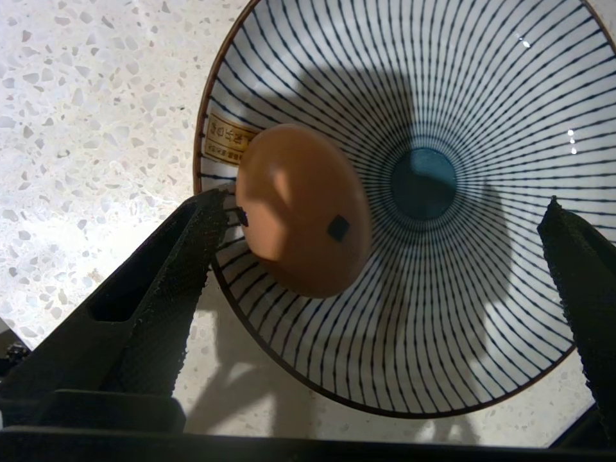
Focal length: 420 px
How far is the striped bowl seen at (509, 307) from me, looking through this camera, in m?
0.180 m.

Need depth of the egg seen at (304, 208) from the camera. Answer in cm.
11.7 cm.

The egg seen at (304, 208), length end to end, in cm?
5.5 cm.

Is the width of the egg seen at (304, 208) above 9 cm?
No.

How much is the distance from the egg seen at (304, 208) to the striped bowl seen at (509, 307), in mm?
112 mm.

